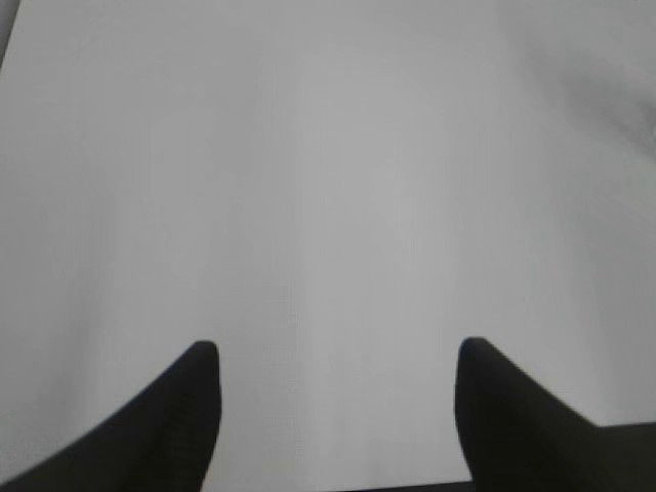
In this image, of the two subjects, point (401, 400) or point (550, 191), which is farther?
point (550, 191)

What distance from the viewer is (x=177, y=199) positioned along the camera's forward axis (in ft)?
1.315

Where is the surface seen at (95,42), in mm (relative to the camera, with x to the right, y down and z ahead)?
(-216, -174, 474)

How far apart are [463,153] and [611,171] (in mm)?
120

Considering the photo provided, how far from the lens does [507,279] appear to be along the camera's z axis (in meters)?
0.374

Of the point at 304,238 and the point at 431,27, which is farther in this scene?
the point at 431,27

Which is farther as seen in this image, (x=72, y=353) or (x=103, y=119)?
(x=103, y=119)

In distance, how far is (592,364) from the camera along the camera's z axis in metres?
0.346

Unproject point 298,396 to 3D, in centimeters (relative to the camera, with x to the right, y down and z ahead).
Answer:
(-1.9, 11.0, 33.4)

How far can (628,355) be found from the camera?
350 millimetres

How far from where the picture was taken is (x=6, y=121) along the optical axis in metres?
0.432

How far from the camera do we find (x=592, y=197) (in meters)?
0.408

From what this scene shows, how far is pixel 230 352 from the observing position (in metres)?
0.346

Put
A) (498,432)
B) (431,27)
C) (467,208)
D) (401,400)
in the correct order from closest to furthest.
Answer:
(498,432) < (401,400) < (467,208) < (431,27)

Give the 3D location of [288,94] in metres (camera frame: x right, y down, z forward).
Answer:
(-0.035, -0.120, 0.451)

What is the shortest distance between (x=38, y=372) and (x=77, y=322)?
39 millimetres

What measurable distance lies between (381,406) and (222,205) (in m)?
0.192

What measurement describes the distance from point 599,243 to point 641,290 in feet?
0.143

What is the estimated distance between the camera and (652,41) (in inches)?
19.22

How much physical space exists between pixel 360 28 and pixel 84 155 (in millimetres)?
277

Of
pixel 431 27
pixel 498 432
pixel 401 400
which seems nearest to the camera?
pixel 498 432

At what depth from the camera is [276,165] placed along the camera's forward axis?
1.370 ft

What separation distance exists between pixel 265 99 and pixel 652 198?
13.00 inches
